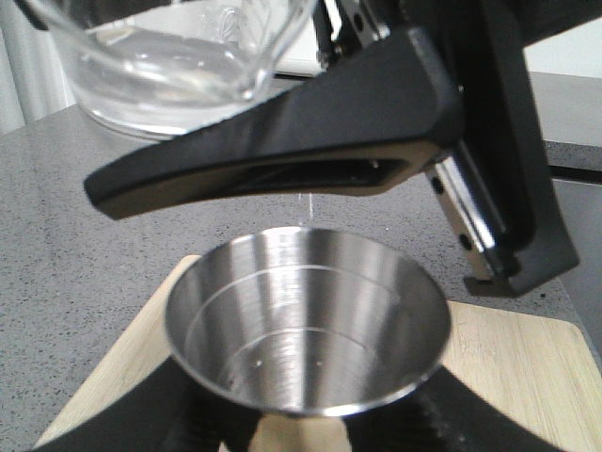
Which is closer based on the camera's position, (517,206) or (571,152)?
(517,206)

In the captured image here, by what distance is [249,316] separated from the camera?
12.9 centimetres

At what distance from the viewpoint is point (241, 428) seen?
7.9 centimetres

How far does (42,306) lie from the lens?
0.321m

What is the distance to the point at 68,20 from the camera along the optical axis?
4.21 inches

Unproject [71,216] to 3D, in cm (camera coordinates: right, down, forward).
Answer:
(-21.2, 0.8, 42.9)

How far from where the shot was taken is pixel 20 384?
26.3 centimetres

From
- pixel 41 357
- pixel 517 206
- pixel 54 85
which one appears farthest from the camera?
pixel 54 85

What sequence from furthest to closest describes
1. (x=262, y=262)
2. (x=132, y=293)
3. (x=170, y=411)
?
1. (x=132, y=293)
2. (x=262, y=262)
3. (x=170, y=411)

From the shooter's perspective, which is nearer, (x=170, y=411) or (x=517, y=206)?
(x=170, y=411)

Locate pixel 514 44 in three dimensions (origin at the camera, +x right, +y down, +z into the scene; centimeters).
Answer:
(4.2, -3.2, 9.2)

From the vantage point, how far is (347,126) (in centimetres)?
8.7

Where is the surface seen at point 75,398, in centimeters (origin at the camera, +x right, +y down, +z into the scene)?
(-11.4, 9.6, 23.6)

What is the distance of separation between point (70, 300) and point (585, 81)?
1.212 m

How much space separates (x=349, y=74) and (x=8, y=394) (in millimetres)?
272

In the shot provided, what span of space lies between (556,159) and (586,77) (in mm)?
614

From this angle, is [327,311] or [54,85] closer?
[327,311]

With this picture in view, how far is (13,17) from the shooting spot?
0.597 metres

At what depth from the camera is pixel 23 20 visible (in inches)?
24.19

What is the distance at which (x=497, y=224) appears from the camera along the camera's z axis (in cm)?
10.6

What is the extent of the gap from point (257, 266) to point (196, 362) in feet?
0.099

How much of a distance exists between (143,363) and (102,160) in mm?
349

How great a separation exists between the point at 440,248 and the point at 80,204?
0.342m
